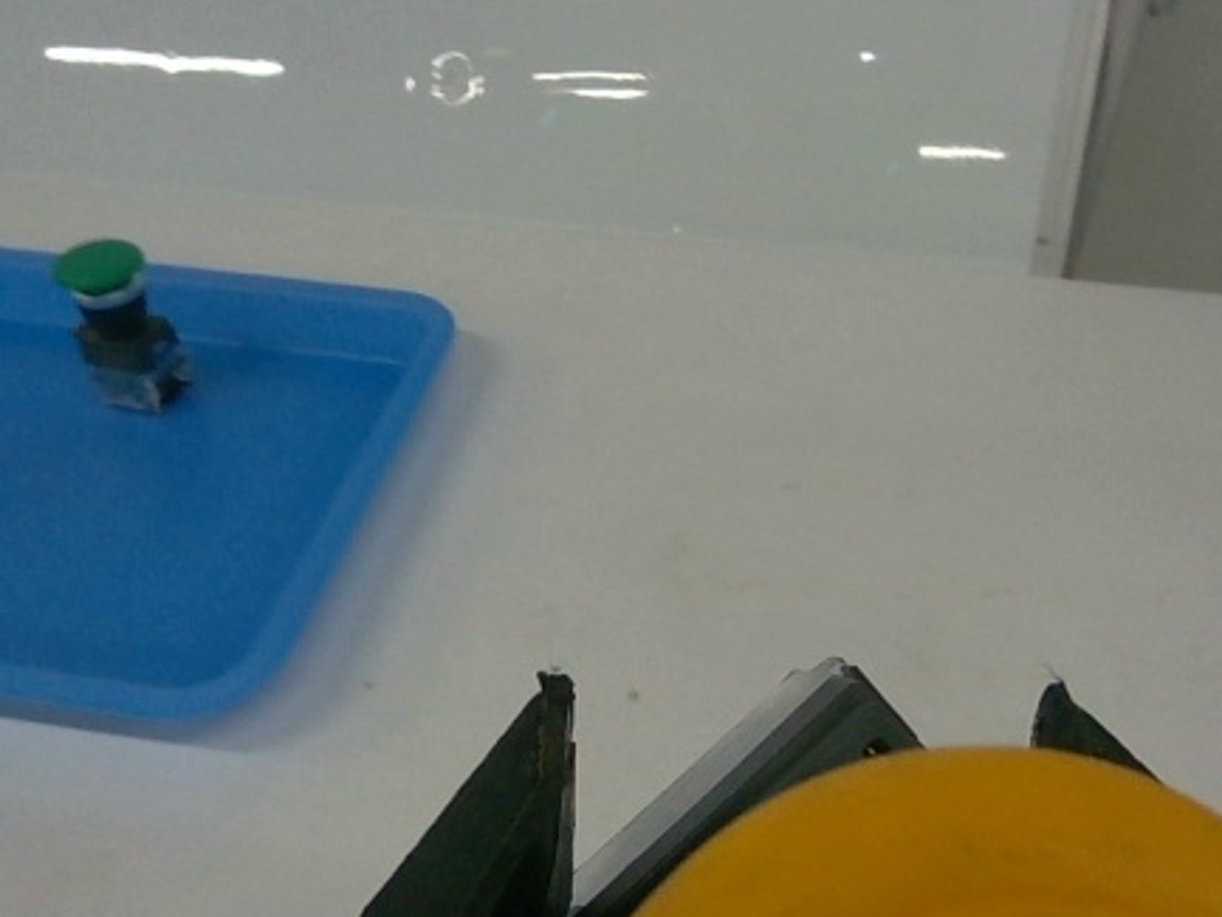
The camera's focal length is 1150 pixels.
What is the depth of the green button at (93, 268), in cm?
50.7
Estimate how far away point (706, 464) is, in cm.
53.5
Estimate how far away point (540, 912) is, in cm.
8.3
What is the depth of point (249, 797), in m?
0.399
